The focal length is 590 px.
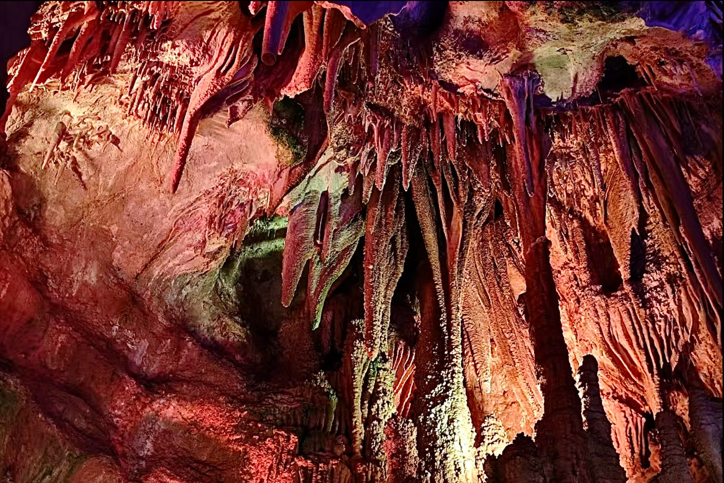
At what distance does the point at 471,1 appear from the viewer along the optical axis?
145 inches

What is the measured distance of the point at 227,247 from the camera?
587 centimetres

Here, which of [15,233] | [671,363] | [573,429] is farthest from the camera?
[671,363]

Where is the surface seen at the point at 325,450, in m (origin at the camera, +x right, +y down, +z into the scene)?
(-0.34, 1.96, 5.50)

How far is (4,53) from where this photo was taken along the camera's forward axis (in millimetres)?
1711

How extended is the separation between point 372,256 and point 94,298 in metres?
2.50

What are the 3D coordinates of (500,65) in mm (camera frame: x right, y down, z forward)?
(1000, -1263, 4215)

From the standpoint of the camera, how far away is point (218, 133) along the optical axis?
15.9ft

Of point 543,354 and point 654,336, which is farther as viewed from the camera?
point 654,336

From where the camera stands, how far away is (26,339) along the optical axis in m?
4.51

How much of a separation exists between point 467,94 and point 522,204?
1027 millimetres

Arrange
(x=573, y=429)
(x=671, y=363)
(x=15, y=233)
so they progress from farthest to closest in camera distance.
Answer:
(x=671, y=363)
(x=15, y=233)
(x=573, y=429)

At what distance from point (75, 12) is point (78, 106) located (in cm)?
110

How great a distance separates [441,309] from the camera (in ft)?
18.0

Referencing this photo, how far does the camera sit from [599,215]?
5.68 metres

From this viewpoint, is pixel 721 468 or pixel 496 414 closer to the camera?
pixel 721 468

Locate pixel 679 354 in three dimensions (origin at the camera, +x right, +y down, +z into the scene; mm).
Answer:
(2949, 1053, 5445)

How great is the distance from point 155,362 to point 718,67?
207 inches

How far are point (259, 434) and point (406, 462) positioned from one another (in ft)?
4.65

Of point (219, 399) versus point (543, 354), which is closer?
point (543, 354)

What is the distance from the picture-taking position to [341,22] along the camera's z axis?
11.9 ft

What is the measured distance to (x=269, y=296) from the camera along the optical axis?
7.09 m

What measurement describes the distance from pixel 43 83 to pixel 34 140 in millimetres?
1109
